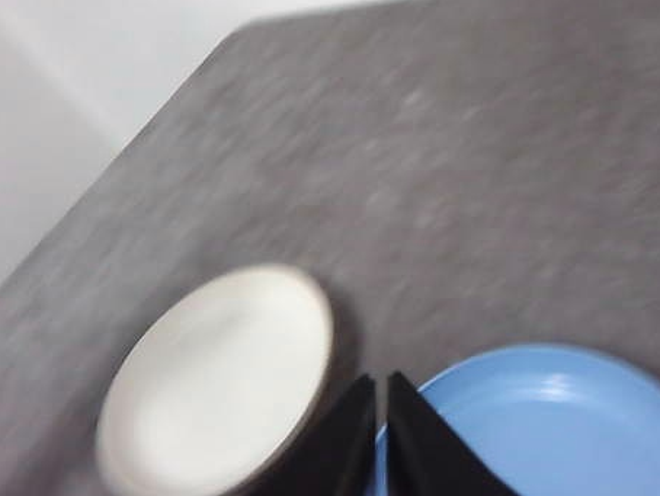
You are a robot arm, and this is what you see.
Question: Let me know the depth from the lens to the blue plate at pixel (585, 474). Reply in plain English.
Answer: Around 0.347 m.

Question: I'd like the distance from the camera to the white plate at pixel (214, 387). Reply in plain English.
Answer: Somewhere near 0.522 m.

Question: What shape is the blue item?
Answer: Round

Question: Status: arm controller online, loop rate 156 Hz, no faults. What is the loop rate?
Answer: The loop rate is 156 Hz.

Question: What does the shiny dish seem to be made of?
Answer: Plastic, by the look of it

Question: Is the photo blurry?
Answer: Yes, it is

